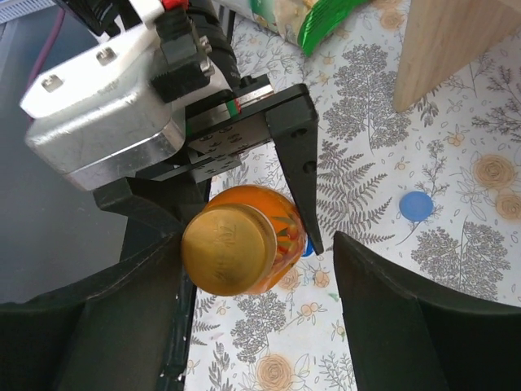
**In a horizontally mirrored copy of this shot, the short orange bottle @ (241, 244) sits on which side of the blue cap @ (417, 205), right or left?
[A] left
[B] right**
[B] right

**After mirroring the image horizontally, which of the two has the larger x coordinate, the blue cap @ (417, 205) or the short orange bottle @ (241, 244)?
[A] the short orange bottle
[B] the blue cap**
[A] the short orange bottle

**Would the blue cap @ (417, 205) need a longer hook than the short orange bottle @ (241, 244) to pull it in to the camera?
[A] yes
[B] no**
[A] yes

